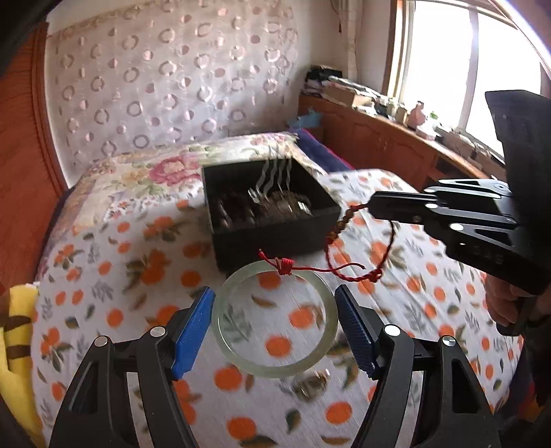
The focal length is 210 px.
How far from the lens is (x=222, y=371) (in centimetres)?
13.6

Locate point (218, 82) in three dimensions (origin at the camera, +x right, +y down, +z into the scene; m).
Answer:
(-0.502, -1.343, 1.466)

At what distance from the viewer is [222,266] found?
0.20 meters

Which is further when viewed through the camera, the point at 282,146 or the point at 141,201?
the point at 282,146

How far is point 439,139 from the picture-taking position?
1068 millimetres

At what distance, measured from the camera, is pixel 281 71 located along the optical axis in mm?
1584

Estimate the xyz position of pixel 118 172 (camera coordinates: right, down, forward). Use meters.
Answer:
(-0.820, -0.325, 0.850)

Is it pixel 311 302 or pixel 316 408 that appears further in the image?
pixel 311 302

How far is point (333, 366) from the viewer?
0.14 m

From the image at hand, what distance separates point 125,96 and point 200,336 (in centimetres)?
201.4

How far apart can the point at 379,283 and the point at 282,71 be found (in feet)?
6.97

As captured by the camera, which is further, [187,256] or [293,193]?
[293,193]

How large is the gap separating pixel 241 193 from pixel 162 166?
876 mm

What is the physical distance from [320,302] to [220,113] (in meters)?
1.99

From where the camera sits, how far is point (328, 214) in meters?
0.20

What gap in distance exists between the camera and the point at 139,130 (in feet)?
4.67

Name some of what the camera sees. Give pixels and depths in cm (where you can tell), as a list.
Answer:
- red cord bracelet (358, 255)
- floral pillow (172, 165): 93.2 cm
- wooden cabinet (379, 138): 126.2 cm
- black jewelry box (272, 214)
- pale green jade bangle (274, 319)

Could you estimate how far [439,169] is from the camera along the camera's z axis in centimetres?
94.1
